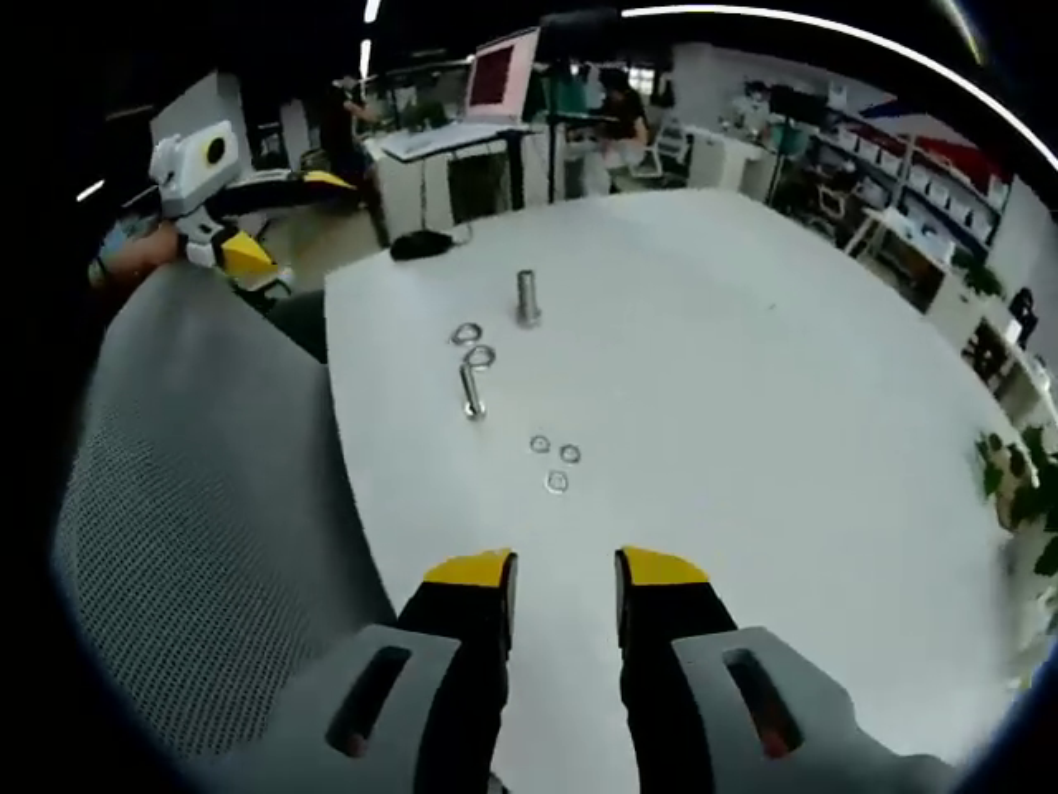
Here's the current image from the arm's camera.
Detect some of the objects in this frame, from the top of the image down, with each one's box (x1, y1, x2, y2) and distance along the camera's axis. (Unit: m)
- green potted plant: [402, 99, 448, 132]; 2.228 m
- white office chair: [631, 117, 689, 179]; 2.801 m
- white desk: [683, 124, 777, 202]; 2.419 m
- white desk: [364, 129, 564, 238]; 1.713 m
- white desk: [326, 190, 1013, 792]; 0.347 m
- silver metal bolt: [517, 270, 541, 328]; 0.378 m
- small metal nut: [450, 323, 483, 346]; 0.390 m
- small metal nut: [463, 344, 496, 371]; 0.363 m
- silver metal bolt: [460, 364, 486, 420]; 0.309 m
- small metal nut: [544, 470, 569, 495]; 0.271 m

